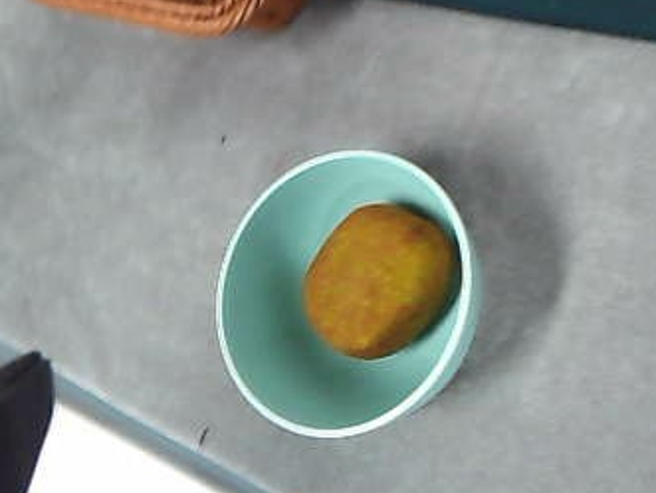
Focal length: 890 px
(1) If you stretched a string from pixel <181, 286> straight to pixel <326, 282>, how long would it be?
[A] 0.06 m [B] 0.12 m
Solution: B
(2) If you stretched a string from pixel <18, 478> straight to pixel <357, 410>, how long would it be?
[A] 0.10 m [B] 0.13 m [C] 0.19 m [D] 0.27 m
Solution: D
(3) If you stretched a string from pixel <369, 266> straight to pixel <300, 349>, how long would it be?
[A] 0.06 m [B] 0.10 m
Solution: A
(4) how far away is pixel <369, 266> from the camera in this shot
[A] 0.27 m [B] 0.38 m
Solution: B
